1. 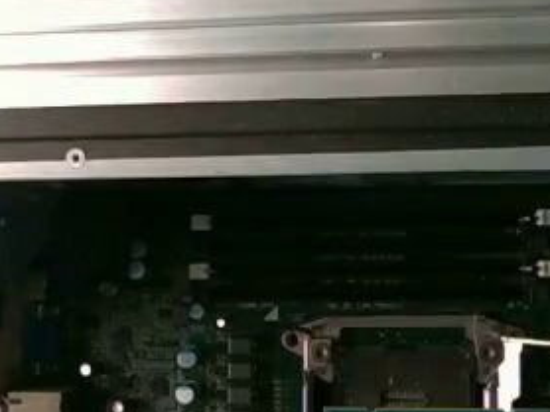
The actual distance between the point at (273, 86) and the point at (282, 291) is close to 0.096 metres.
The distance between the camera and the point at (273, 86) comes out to 0.365 metres.
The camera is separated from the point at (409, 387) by 0.330 metres.
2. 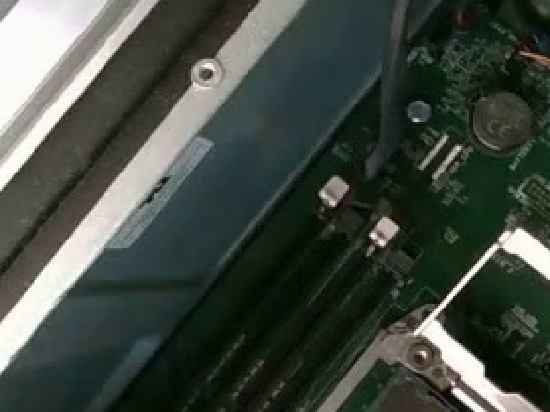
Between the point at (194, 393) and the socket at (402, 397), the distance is 0.070 metres.
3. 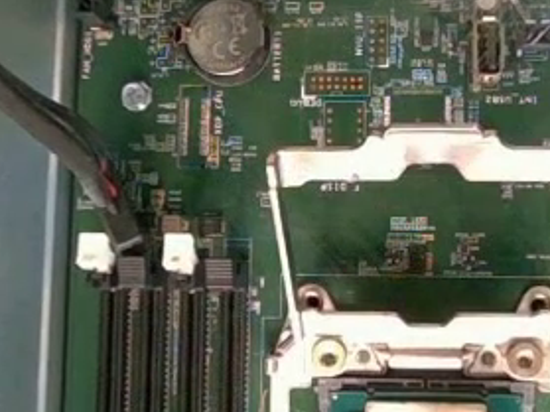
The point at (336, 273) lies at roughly 0.192 metres from the camera.
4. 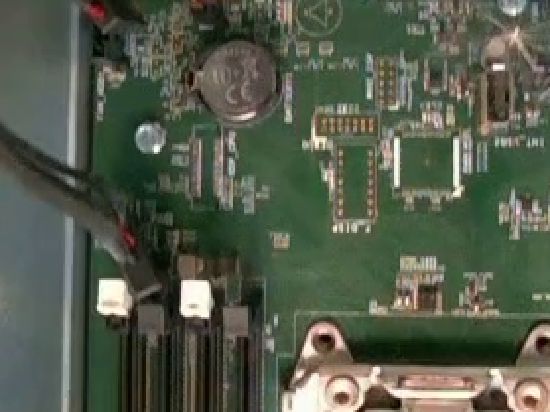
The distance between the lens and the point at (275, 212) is 0.196 metres.
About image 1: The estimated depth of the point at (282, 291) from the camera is 0.339 metres.
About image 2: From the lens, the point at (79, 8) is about 0.293 metres away.
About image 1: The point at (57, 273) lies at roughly 0.347 metres from the camera.
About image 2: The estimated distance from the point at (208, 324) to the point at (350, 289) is 0.050 metres.
